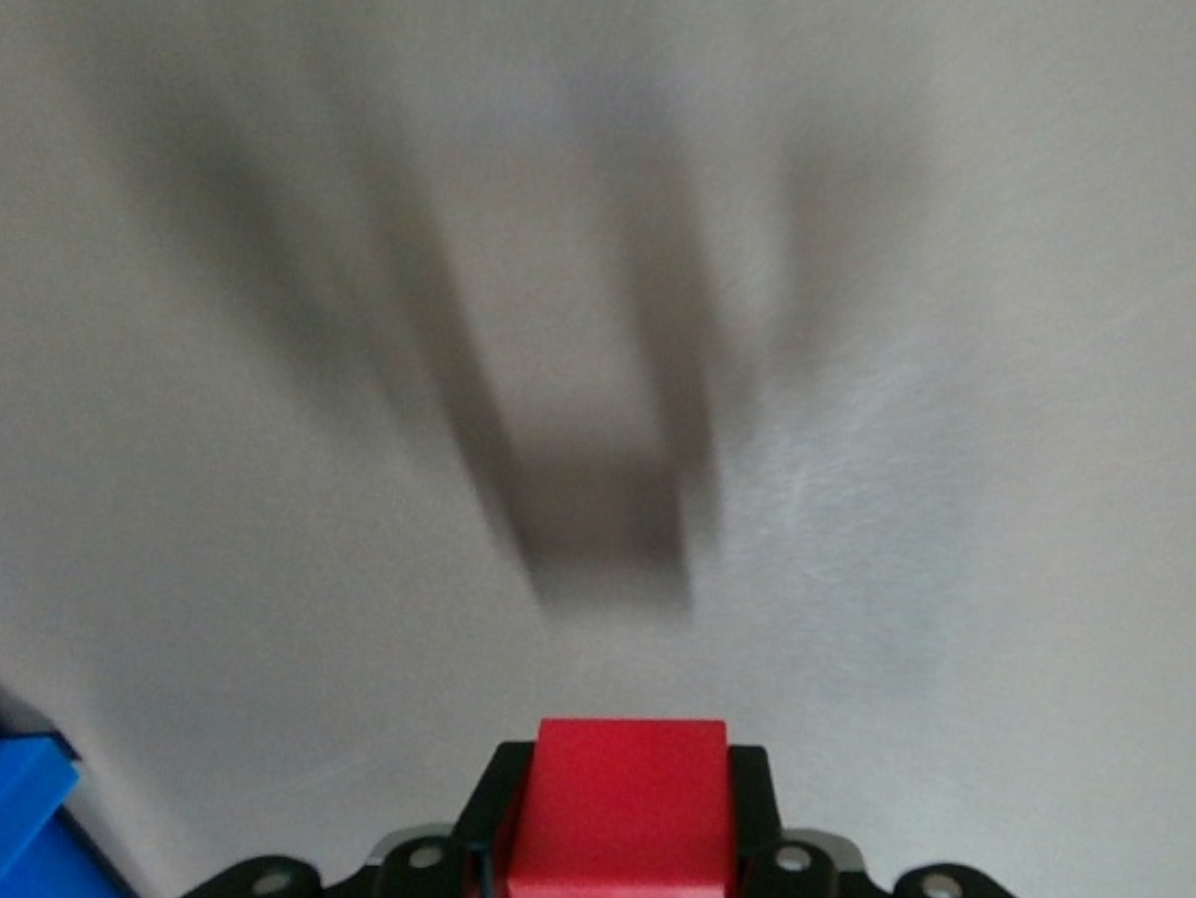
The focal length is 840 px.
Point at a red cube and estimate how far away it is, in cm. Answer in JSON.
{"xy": [621, 849], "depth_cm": 12.9}
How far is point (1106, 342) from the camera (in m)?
0.15
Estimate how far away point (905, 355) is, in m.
0.16
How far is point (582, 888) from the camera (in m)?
0.12
